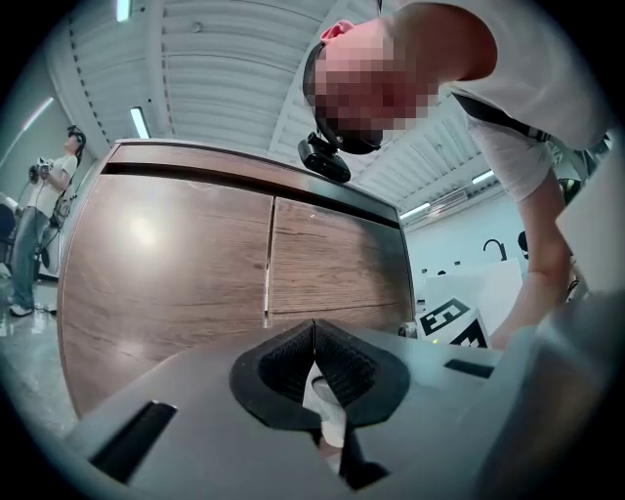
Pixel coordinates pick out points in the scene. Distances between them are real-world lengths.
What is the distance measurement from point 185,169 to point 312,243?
0.909ft

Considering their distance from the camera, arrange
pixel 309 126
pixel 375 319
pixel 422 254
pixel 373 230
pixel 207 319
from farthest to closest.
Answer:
pixel 422 254
pixel 309 126
pixel 373 230
pixel 375 319
pixel 207 319

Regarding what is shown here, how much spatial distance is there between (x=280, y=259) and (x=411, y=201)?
4684 millimetres

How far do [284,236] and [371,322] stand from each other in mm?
248

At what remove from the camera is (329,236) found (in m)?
0.291

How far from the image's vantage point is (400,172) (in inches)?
111.21

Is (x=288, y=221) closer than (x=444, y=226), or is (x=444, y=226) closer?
(x=288, y=221)

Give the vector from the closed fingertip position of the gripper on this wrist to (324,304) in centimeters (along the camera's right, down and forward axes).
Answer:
(1.2, 4.5, 13.7)

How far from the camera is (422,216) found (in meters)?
4.271

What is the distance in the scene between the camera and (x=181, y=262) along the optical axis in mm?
167

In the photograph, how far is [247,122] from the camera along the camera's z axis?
1.783 metres

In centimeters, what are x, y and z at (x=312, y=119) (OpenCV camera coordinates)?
(-2.0, -198.5, 184.0)

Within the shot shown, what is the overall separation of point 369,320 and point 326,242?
186 millimetres

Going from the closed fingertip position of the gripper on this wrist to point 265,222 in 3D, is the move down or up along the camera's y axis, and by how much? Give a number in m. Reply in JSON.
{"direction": "up", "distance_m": 0.098}

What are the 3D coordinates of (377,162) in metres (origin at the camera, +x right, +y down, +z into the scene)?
(1.277, -1.711, 2.556)

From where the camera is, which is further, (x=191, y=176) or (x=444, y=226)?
(x=444, y=226)

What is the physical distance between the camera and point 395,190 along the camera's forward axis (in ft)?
11.391

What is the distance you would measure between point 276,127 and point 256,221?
241.3 cm

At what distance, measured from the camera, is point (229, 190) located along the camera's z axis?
0.734 feet

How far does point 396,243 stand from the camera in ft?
1.268

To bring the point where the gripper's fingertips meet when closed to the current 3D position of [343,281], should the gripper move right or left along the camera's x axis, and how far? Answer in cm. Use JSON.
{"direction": "right", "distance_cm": 5.0}

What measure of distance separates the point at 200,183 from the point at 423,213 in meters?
5.622

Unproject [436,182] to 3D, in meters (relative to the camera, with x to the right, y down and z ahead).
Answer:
(3.133, -1.693, 2.926)

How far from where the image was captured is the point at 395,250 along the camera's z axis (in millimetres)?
374

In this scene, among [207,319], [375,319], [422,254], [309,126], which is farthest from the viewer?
[422,254]

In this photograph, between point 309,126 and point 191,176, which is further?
point 309,126

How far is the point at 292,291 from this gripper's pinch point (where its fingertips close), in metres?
0.128
